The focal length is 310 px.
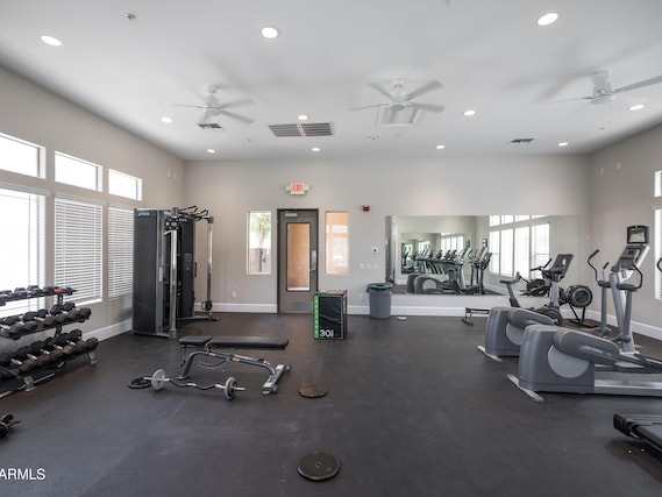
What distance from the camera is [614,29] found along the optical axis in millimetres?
2705

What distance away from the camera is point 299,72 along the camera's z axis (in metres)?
3.46

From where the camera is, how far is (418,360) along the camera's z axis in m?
3.95

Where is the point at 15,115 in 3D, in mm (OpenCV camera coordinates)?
(-3540, -1491, 3526)

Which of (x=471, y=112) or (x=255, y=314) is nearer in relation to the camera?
(x=471, y=112)

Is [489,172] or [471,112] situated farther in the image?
[489,172]

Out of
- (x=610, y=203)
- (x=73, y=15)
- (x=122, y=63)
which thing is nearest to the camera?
(x=73, y=15)

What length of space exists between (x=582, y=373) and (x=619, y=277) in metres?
1.87

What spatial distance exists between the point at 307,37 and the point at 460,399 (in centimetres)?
365

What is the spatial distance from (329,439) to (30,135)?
467 cm

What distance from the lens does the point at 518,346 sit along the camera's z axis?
3.99 meters

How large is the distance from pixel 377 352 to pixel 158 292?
11.6ft

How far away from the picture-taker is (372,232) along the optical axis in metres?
6.66

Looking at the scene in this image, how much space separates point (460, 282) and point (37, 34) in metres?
7.12

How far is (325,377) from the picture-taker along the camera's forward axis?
3.41 m

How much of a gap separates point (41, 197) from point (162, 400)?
9.83 ft

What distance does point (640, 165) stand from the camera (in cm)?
509

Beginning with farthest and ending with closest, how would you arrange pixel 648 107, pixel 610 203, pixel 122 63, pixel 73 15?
pixel 610 203 → pixel 648 107 → pixel 122 63 → pixel 73 15

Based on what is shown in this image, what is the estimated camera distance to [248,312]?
6.75 m

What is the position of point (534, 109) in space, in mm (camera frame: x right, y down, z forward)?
(2828, -1921, 4280)

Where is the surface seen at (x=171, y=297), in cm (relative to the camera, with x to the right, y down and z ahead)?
(-257, 79, 504)

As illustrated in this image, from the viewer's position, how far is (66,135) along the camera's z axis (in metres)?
4.15

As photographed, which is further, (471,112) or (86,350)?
(471,112)
